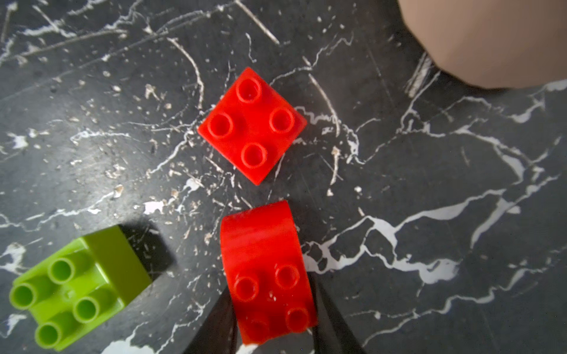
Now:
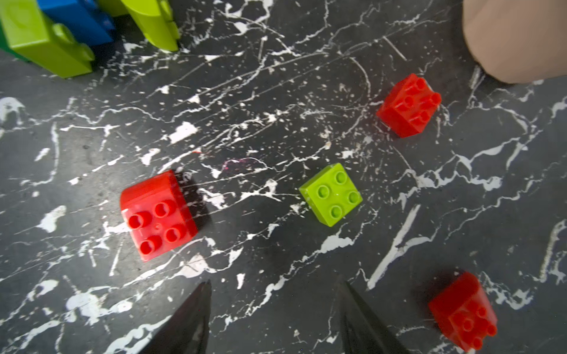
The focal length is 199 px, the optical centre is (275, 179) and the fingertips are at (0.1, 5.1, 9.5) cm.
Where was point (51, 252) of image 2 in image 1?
out of view
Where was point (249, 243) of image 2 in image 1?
out of view
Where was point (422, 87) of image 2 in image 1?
[251, 100]
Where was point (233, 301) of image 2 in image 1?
out of view
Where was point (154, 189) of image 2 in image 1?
out of view
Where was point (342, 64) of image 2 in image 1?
[153, 50]
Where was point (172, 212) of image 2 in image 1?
out of view
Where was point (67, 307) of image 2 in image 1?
out of view
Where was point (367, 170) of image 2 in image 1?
[189, 237]
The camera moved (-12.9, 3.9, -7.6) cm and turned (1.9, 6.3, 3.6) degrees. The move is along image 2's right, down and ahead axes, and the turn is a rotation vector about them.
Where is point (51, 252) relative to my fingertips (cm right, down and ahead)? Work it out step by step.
Match in image 1: out of view, so can't triangulate
Estimated depth ≈ 13.4 cm
Right of the camera ≈ -15.1 cm
Down from the camera ≈ 4.6 cm
From the fingertips = (right, down, depth) − fingertips = (-15.1, 4.6, 13.4) − (0.1, 5.1, 9.5) = (-15.2, -0.5, 3.9) cm
Between the fingers? no
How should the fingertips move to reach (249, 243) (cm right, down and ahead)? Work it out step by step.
Match in image 1: out of view, so can't triangulate
Estimated depth ≈ 15.3 cm
Right of the camera ≈ -2.0 cm
Down from the camera ≈ 4.6 cm
From the fingertips = (right, down, depth) − fingertips = (-2.0, 4.6, 15.3) − (0.1, 5.1, 9.5) = (-2.1, -0.5, 5.8) cm
Between the fingers? no
